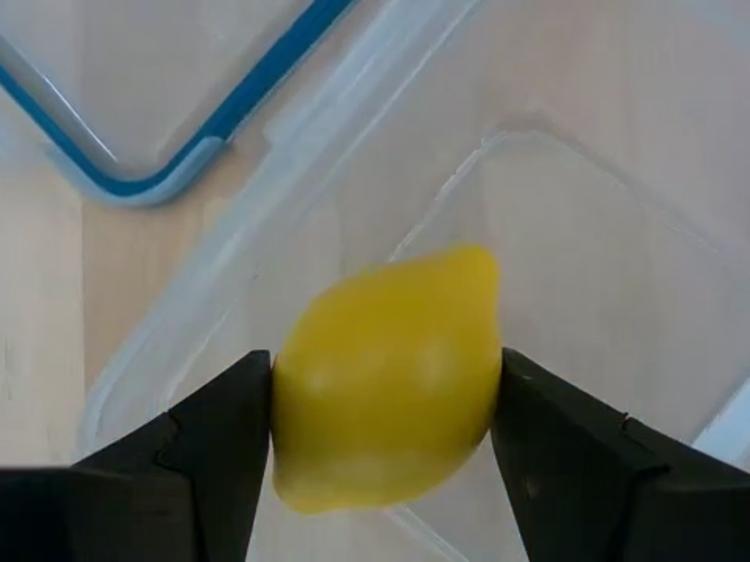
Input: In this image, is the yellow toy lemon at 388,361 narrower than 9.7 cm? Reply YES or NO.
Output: YES
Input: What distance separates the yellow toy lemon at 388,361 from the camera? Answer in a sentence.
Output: From where the picture was taken, the yellow toy lemon at 388,361 is about 8.2 cm away.
